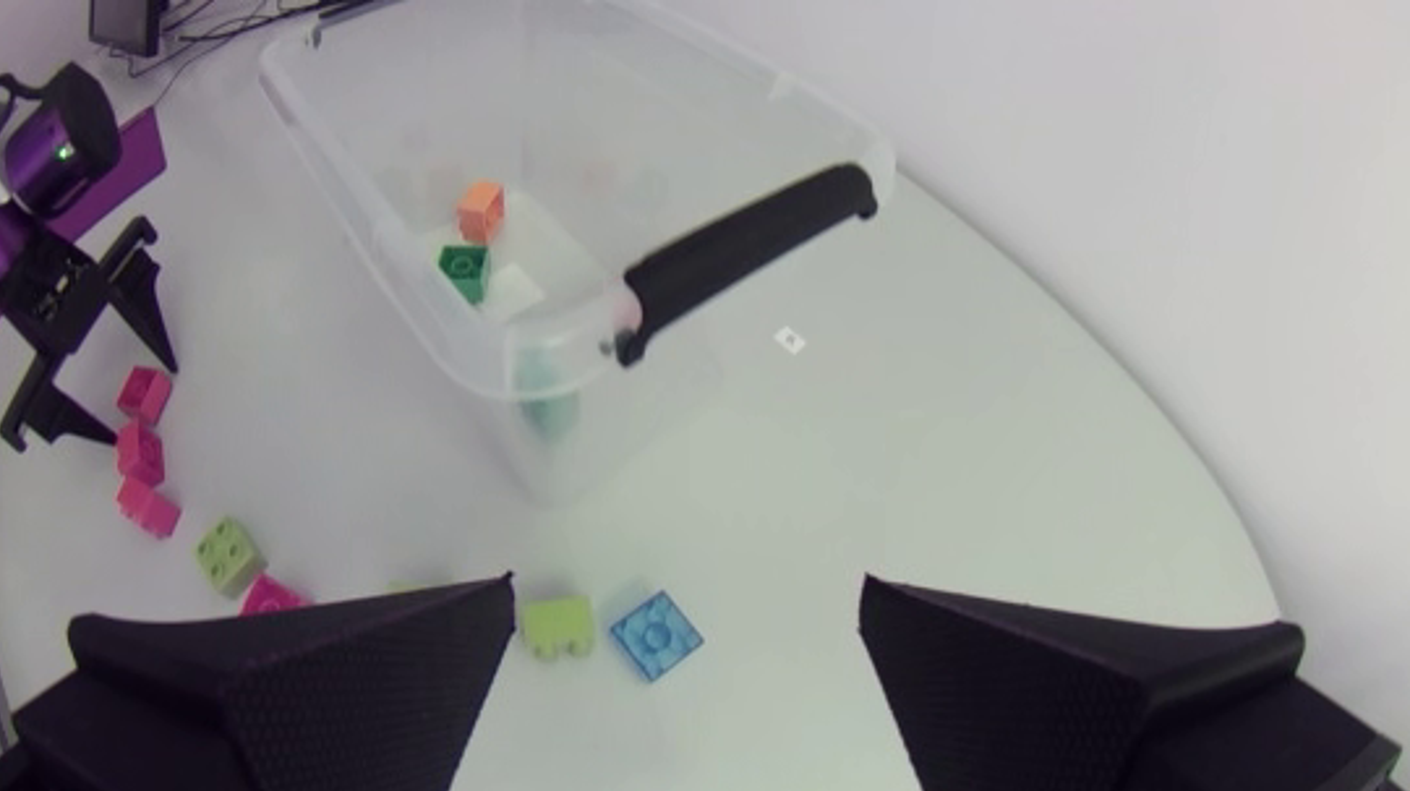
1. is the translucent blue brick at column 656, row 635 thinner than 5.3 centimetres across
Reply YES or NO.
YES
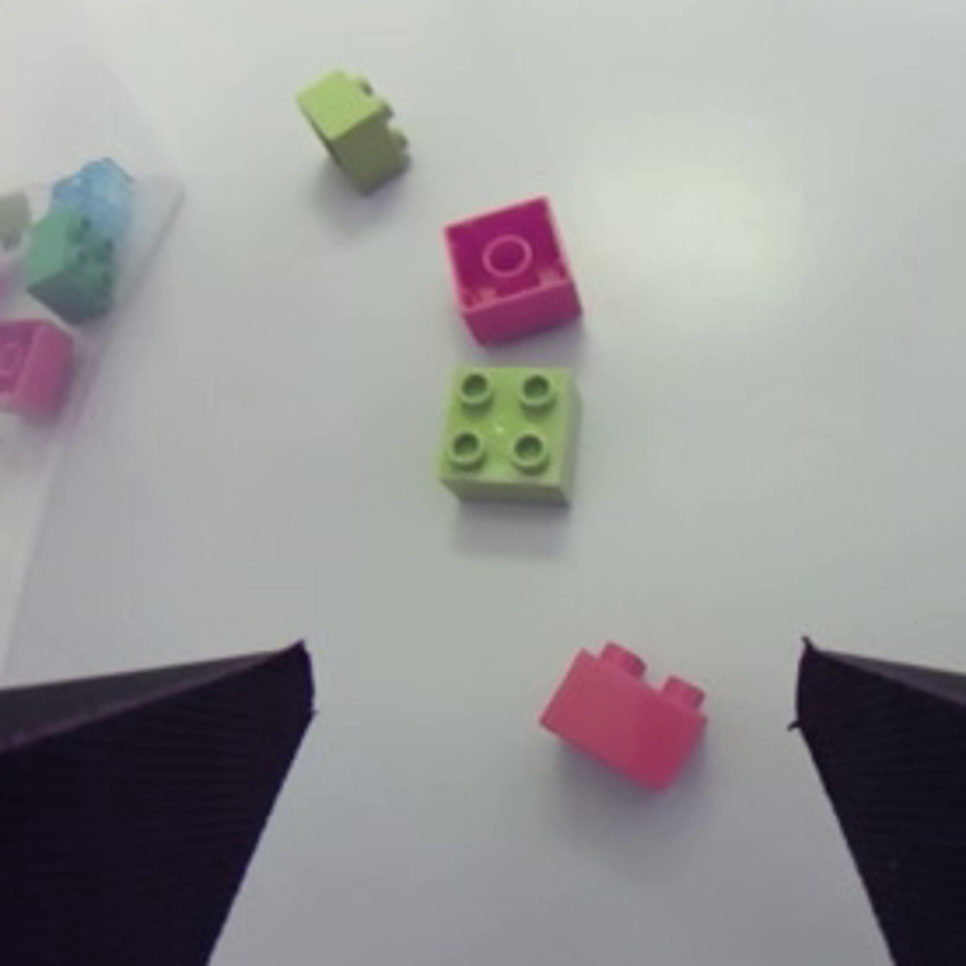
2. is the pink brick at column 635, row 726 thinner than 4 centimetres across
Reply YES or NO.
YES
